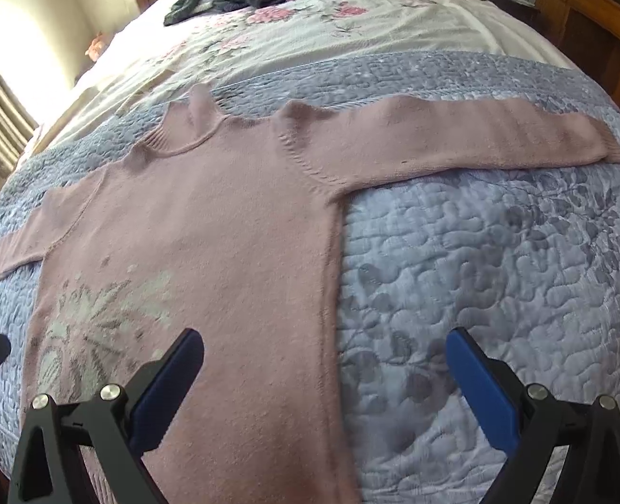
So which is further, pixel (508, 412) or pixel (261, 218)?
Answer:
pixel (261, 218)
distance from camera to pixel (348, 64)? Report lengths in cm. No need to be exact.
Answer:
about 43 centimetres
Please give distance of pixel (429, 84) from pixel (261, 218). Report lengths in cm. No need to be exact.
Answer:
about 32 centimetres
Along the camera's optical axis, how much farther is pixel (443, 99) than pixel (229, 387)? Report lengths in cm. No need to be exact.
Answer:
about 13 centimetres
